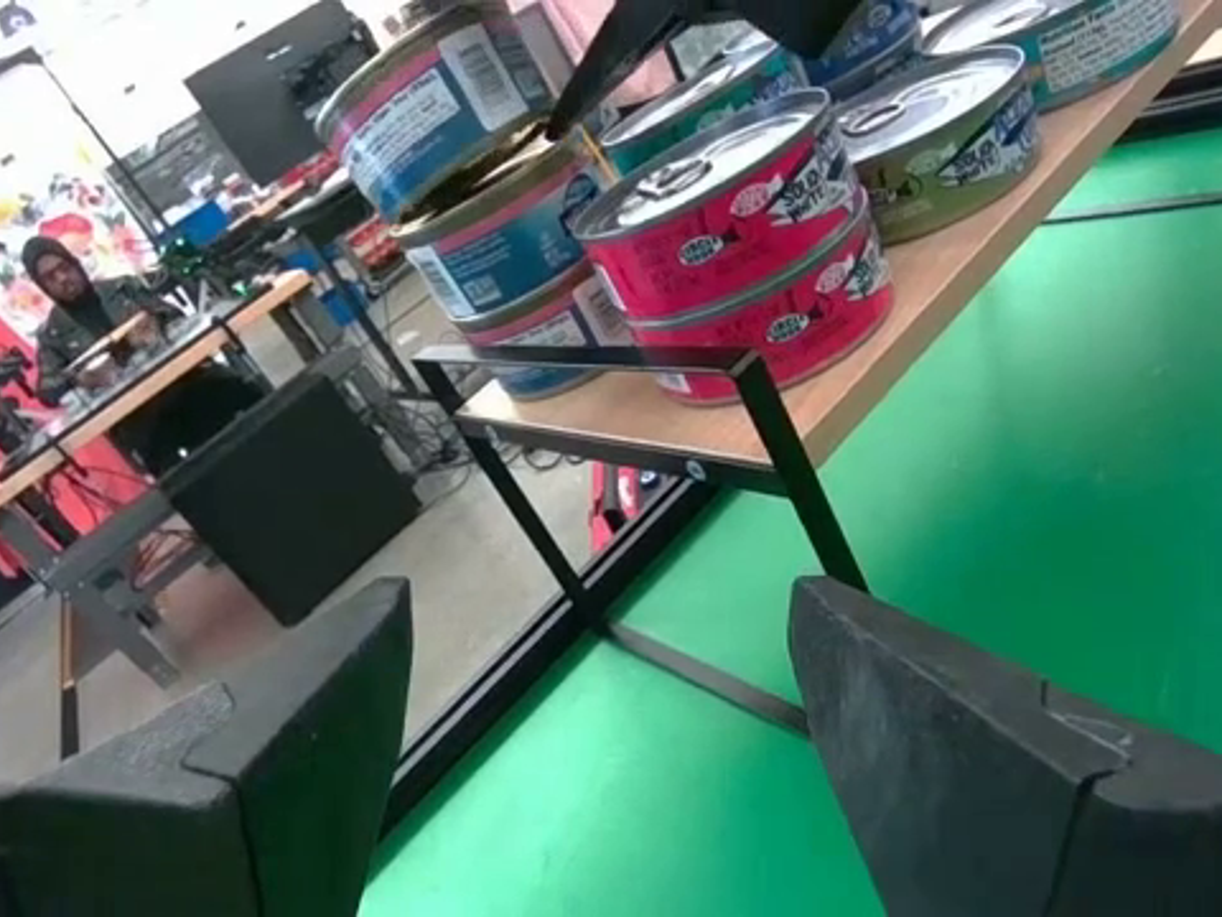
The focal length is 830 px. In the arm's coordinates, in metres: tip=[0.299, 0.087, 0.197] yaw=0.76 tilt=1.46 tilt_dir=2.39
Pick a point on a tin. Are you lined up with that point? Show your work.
Tin: pixel (434, 105)
Going straight down, the gripper lands: below the picture
Offset right in the picture ≈ -0.017 m
Offset up in the picture ≈ 0.220 m
Picture right, in the arm's axes = (cos(yaw), sin(yaw)) = (cos(0.76), sin(0.76)) = (0.725, 0.689)
Picture up, in the arm's axes = (-sin(yaw), cos(yaw)) = (-0.689, 0.725)
Move = offset right * picture right + offset up * picture up = -0.017 * (0.725, 0.689) + 0.220 * (-0.689, 0.725) = (-0.164, 0.148) m
New position = tip + move = (0.299, 0.087) + (-0.164, 0.148) = (0.135, 0.235) m
Length of the move = sqrt((-0.164)^2 + 0.148^2) = 0.221 m
Lined up (within 0.02 m)? 0.221 >= 0.02, so no
